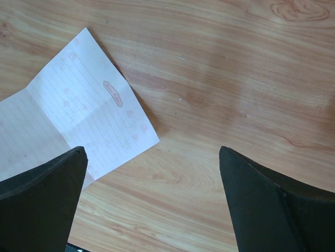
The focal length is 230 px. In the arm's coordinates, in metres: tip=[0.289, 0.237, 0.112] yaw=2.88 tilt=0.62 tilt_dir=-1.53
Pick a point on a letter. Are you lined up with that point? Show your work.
Letter: pixel (53, 126)
Spot straight below the gripper: (167, 116)
Gap right in the image ≈ -0.142 m
Gap up in the image ≈ -0.020 m
Image right, in the arm's axes = (cos(yaw), sin(yaw)) = (cos(2.88), sin(2.88)) = (-0.966, 0.259)
Image up, in the arm's axes = (-sin(yaw), cos(yaw)) = (-0.259, -0.966)
Move = gap right × image right + gap up × image up = -0.142 × (-0.966, 0.259) + (-0.020) × (-0.259, -0.966) = (0.142, -0.017) m
New position = tip + move = (0.289, 0.237) + (0.142, -0.017) = (0.431, 0.220) m
Length of the move = √(0.142² + (-0.017)²) = 0.143 m
Lined up (within 0.02 m)? 0.143 ≥ 0.02, so no
